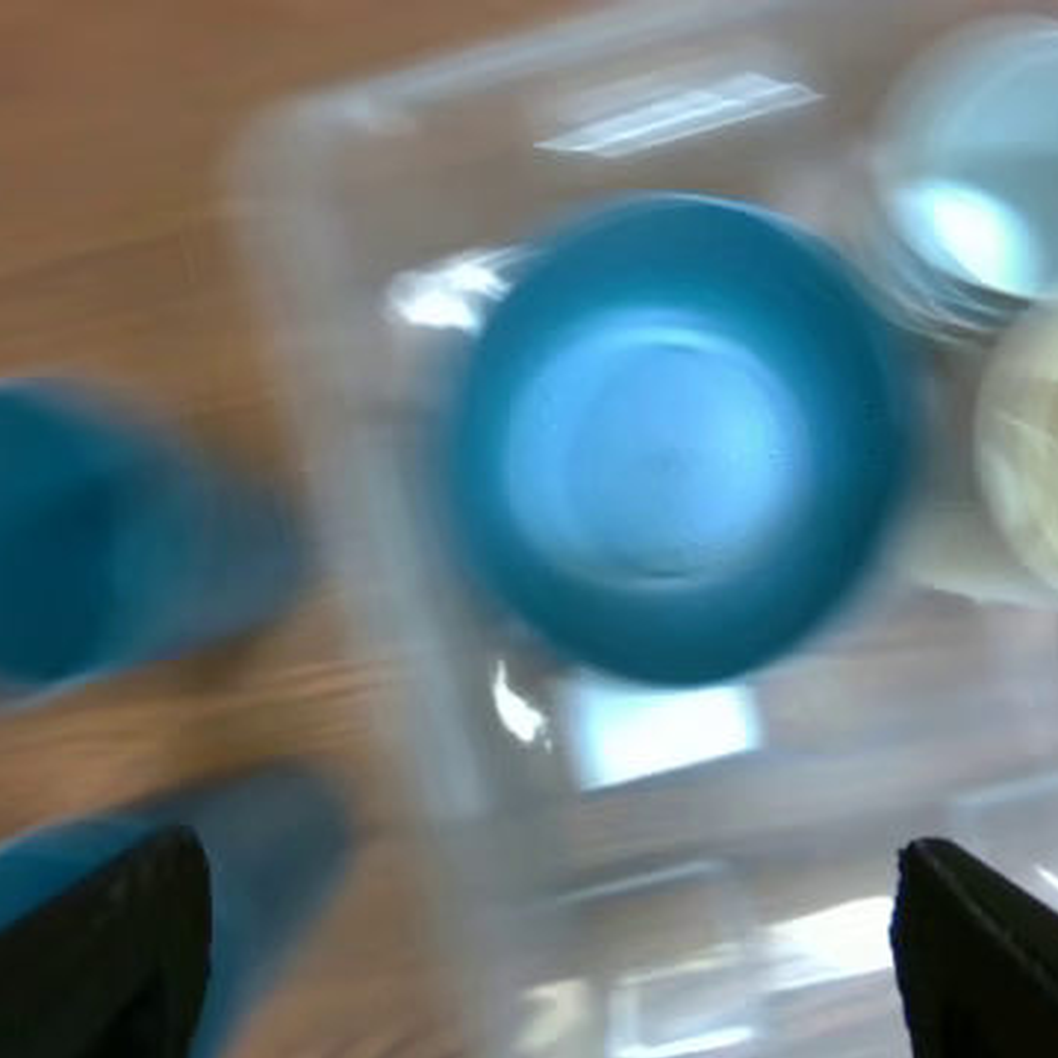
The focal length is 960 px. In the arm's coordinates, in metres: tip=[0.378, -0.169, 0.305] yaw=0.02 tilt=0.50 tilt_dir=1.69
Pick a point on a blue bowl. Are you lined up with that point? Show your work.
Blue bowl: pixel (685, 440)
Going straight down, the gripper lands at: (596, 660)
Offset right in the picture ≈ 0.034 m
Offset up in the picture ≈ 0.083 m
Picture right, in the arm's axes = (cos(yaw), sin(yaw)) = (cos(0.02), sin(0.02)) = (1.000, 0.020)
Picture up, in the arm's axes = (-sin(yaw), cos(yaw)) = (-0.020, 1.000)
Move = offset right × picture right + offset up × picture up = 0.034 × (1.000, 0.020) + 0.083 × (-0.020, 1.000) = (0.032, 0.084) m
Goal = tip + move = (0.378, -0.169) + (0.032, 0.084) = (0.410, -0.085) m
Distance to move = √(0.032² + 0.084²) = 0.090 m
Lined up (within 0.02 m)? 0.090 ≥ 0.02, so no
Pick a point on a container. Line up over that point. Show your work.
Container: pixel (664, 829)
Going straight down, the gripper lands at: (596, 660)
Offset right in the picture ≈ 0.027 m
Offset up in the picture ≈ -0.080 m
Picture right, in the arm's axes = (cos(yaw), sin(yaw)) = (cos(0.02), sin(0.02)) = (1.000, 0.020)
Picture up, in the arm's axes = (-sin(yaw), cos(yaw)) = (-0.020, 1.000)
Move = offset right × picture right + offset up × picture up = 0.027 × (1.000, 0.020) + (-0.080) × (-0.020, 1.000) = (0.029, -0.079) m
Goal = tip + move = (0.378, -0.169) + (0.029, -0.079) = (0.407, -0.248) m
Distance to move = √(0.029² + (-0.079)²) = 0.084 m
Lined up before the move (within 0.02 m)? 0.084 ≥ 0.02, so no
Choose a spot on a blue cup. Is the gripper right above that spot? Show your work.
Blue cup: pixel (81, 549)
Going straight down, the gripper lands at: (596, 660)
Offset right in the picture ≈ -0.193 m
Offset up in the picture ≈ 0.037 m
Picture right, in the arm's axes = (cos(yaw), sin(yaw)) = (cos(0.02), sin(0.02)) = (1.000, 0.020)
Picture up, in the arm's axes = (-sin(yaw), cos(yaw)) = (-0.020, 1.000)
Move = offset right × picture right + offset up × picture up = -0.193 × (1.000, 0.020) + 0.037 × (-0.020, 1.000) = (-0.194, 0.033) m
Goal = tip + move = (0.378, -0.169) + (-0.194, 0.033) = (0.184, -0.136) m
Distance to move = √((-0.194)² + 0.033²) = 0.197 m
Lined up (within 0.02 m)? 0.197 ≥ 0.02, so no
